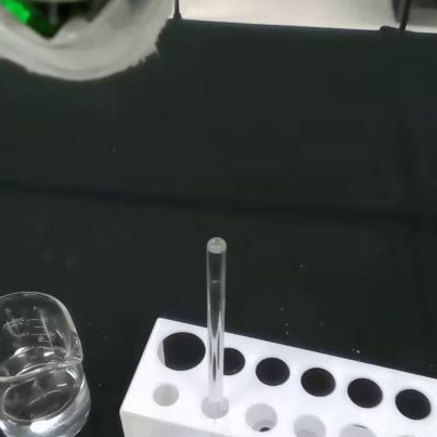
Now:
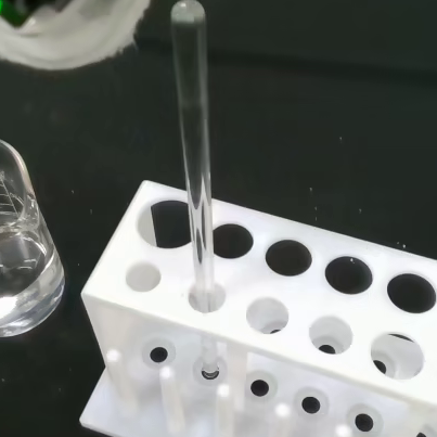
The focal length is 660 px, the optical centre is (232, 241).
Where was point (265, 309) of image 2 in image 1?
[257, 412]
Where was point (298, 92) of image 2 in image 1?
[265, 230]
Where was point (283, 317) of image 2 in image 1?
[271, 417]
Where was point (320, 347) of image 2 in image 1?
out of view
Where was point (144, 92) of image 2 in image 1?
[141, 237]
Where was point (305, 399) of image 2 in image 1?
out of view
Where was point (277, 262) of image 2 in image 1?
[264, 375]
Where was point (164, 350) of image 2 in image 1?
out of view
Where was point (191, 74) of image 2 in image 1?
[216, 275]
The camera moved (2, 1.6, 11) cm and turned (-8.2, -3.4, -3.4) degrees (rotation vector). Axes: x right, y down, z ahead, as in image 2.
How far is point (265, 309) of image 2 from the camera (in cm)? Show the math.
Same point in image 1: (257, 412)
Lens distortion: small
With the camera's turn undone = (257, 412) rotated by (8.2, 3.4, 3.4) degrees = (288, 317)
Disparity in x = 288 - 265 = 23 px
Pixels from centre = 288 - 232 = 56 px
Depth = (focal length · move right - pixels from centre · move ahead) / disparity = (660 · 2 - 56 · 11) / 23 = (1320 - 616) / 23 = 704 / 23 = 30.6 cm
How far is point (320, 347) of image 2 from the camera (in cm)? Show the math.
Same point in image 1: out of view, so can't triangulate
Depth by eye ≈ 31.3 cm
